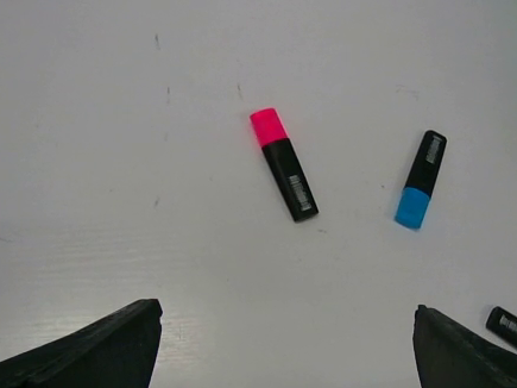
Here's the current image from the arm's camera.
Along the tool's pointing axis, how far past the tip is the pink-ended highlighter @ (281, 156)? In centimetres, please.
24.5 cm.

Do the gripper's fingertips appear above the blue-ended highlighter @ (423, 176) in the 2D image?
No.

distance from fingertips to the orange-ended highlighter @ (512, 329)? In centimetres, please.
33.7 cm.

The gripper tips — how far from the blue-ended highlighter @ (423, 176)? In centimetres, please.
32.6 cm.

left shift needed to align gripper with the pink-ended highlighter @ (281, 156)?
Yes.

